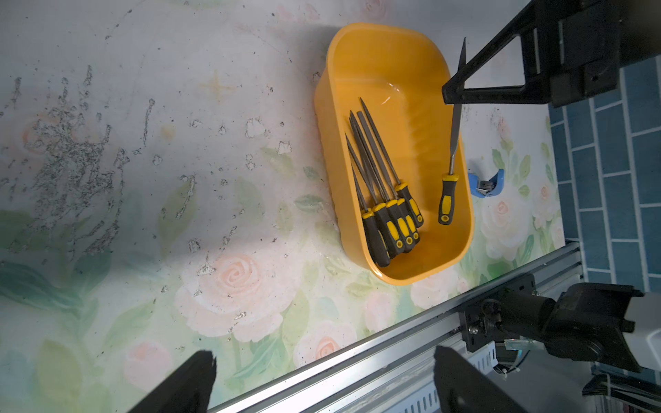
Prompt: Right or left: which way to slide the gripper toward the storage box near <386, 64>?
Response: right

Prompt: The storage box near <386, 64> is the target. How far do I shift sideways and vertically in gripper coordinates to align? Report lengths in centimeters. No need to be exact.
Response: right 7 / up 12

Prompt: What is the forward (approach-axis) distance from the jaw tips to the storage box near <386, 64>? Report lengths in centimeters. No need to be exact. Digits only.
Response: 26

